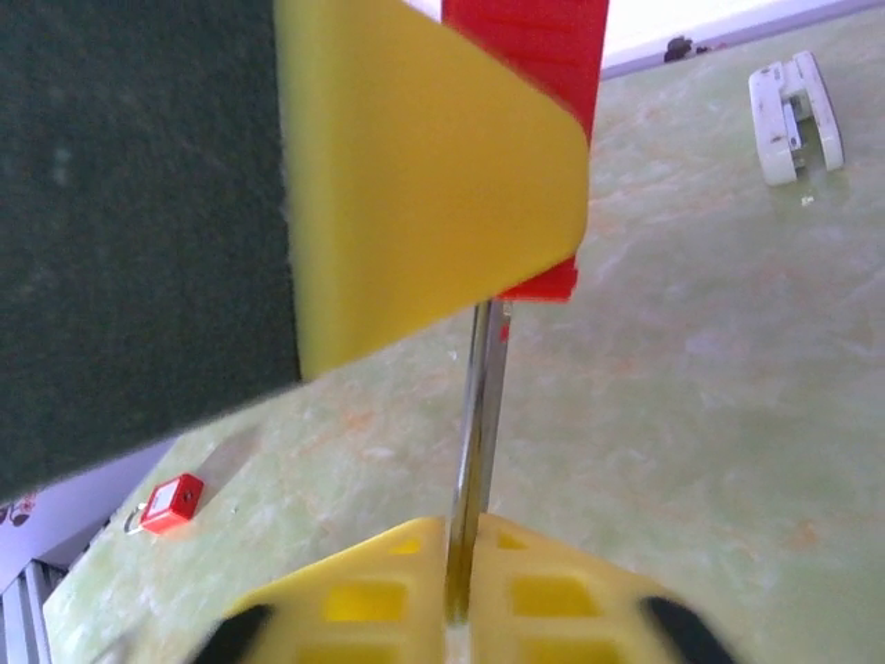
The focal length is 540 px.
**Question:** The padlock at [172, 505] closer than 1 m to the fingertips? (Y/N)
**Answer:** Y

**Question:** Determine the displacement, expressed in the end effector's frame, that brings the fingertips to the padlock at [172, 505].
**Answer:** 0.232 m to the left, then 0.247 m down, then 0.277 m forward

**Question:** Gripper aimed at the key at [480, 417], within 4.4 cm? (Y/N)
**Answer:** Y

